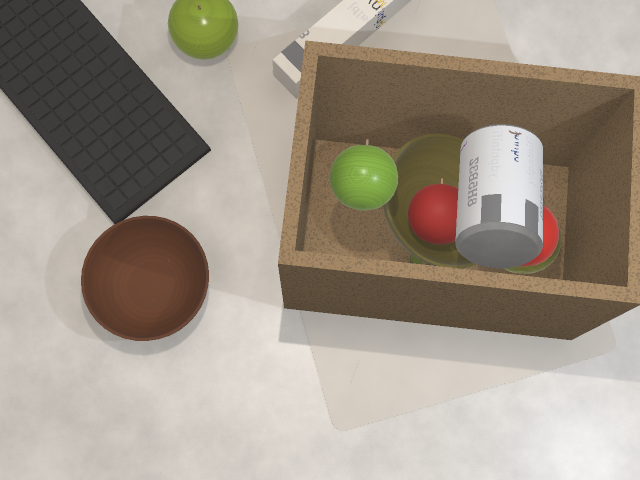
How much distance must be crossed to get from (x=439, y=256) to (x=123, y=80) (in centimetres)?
39.3

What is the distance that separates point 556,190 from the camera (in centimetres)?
104.0

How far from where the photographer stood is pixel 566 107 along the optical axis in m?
0.890

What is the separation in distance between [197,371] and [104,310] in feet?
0.371

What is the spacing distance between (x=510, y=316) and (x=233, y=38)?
417mm

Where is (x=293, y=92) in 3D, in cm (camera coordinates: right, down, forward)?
(-2.9, -16.1, 105.4)

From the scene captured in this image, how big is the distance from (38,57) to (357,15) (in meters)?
0.350

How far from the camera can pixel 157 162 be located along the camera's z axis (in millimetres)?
1028

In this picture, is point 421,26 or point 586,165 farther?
point 421,26

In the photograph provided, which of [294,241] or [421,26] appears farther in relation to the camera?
[421,26]

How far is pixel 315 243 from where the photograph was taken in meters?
1.023

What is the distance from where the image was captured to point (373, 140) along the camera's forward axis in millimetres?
1033

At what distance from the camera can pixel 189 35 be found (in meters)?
1.015

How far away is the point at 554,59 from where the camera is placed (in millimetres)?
1080

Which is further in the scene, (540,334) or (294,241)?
(540,334)

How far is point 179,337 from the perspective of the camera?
100.2 centimetres

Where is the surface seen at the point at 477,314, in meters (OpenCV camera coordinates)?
(0.150, 0.071, 0.920)

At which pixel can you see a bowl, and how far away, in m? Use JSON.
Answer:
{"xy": [145, 278], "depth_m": 1.012}
